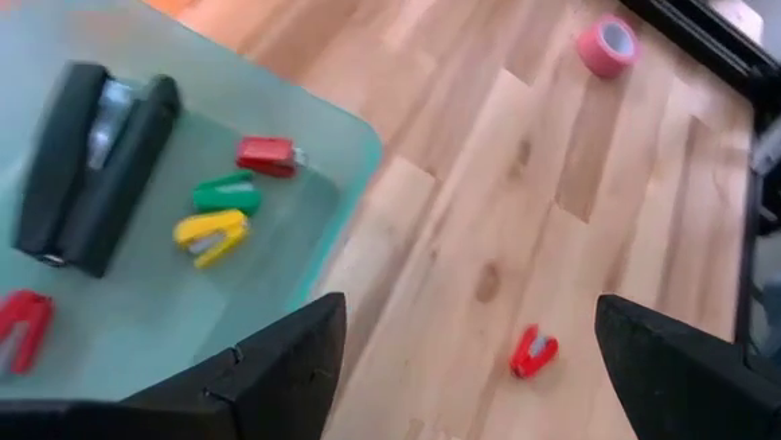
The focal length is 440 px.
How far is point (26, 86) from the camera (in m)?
0.23
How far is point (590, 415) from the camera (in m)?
0.34
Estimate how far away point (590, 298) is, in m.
0.37
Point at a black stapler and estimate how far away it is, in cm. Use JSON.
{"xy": [109, 121], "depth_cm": 24.9}
